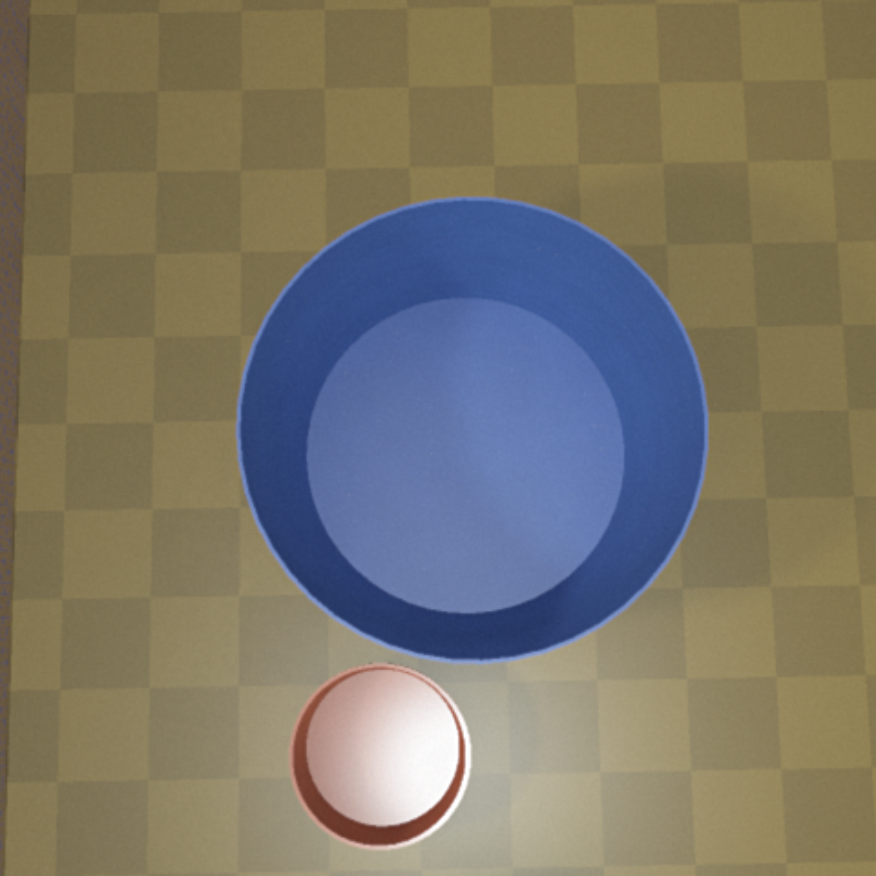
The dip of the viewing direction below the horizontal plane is 82°.
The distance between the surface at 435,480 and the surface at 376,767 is 141 mm.
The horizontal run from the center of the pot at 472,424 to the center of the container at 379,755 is 148 mm.
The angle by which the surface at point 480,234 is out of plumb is 8°.
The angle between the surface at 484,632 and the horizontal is 77°.
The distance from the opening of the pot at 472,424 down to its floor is 98 mm.
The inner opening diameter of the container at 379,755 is 79 mm.
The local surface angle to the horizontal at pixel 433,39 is 0°.
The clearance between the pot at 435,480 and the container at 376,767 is 17 mm.
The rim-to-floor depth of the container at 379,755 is 32 mm.
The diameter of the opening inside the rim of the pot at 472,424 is 193 mm.
